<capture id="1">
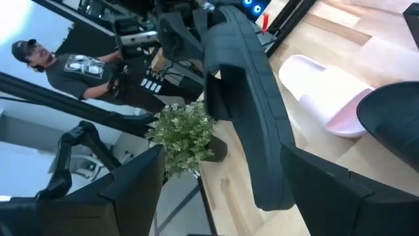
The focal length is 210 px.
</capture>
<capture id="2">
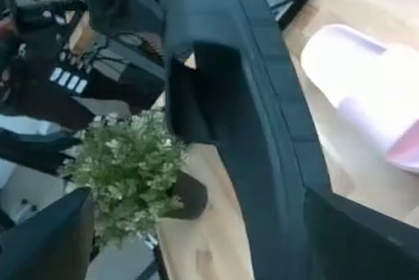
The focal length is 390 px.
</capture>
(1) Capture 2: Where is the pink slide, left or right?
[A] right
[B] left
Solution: A
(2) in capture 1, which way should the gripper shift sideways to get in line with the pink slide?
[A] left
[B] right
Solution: B
